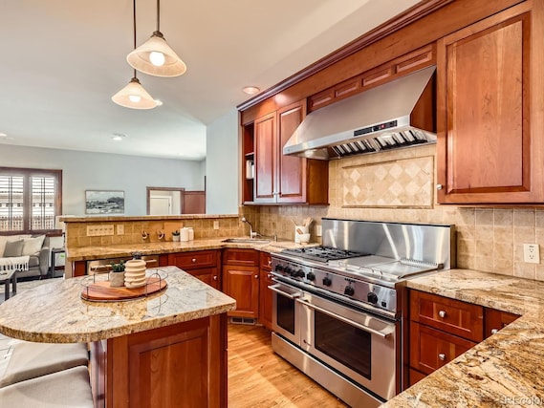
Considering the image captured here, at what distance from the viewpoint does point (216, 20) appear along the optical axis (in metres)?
2.06

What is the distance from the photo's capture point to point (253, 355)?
2640 millimetres

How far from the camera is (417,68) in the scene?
2043 millimetres

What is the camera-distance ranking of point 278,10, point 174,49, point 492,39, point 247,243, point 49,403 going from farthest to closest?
point 247,243, point 174,49, point 278,10, point 492,39, point 49,403

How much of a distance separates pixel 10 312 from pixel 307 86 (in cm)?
270

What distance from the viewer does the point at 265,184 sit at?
345 centimetres

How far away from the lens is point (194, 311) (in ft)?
4.04

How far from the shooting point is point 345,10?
197 centimetres

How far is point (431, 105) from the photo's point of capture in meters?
1.93

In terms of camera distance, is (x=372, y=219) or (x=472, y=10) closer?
(x=472, y=10)

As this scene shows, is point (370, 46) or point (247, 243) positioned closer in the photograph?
point (370, 46)

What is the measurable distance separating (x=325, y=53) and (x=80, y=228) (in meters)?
2.80

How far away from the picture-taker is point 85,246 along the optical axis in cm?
292

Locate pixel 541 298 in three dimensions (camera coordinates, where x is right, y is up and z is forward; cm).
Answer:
(122, -43, 142)

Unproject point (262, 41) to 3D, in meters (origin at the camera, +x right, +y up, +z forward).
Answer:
(-0.08, 1.26, 2.34)

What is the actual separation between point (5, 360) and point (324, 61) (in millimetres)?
3353

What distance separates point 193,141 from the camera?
229 inches

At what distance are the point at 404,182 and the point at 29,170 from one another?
23.3ft

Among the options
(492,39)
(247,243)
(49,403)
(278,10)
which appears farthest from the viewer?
(247,243)

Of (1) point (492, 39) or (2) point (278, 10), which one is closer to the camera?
(1) point (492, 39)

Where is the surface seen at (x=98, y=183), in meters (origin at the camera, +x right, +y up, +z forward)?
(-4.00, 0.46, 6.80)

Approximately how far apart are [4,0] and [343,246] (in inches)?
118

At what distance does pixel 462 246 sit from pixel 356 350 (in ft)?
3.22
